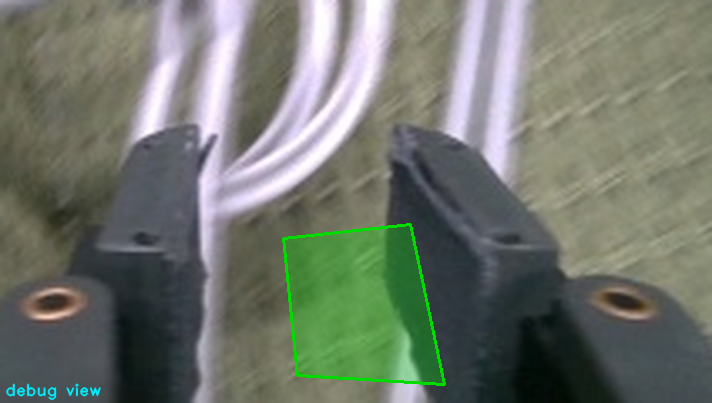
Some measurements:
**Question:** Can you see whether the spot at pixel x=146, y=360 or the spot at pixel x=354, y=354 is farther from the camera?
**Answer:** the spot at pixel x=354, y=354

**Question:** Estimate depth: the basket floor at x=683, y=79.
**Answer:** 24.5 centimetres

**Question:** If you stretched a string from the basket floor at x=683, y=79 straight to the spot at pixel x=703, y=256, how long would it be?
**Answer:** 5.7 centimetres

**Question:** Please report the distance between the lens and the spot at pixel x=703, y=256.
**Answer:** 22.6 centimetres

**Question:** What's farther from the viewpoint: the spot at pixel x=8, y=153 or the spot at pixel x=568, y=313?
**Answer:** the spot at pixel x=8, y=153

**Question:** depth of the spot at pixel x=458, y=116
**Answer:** 24.1 centimetres

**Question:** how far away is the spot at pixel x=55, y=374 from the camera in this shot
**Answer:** 5.9 centimetres

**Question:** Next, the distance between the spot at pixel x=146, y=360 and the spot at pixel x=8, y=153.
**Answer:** 15.1 centimetres

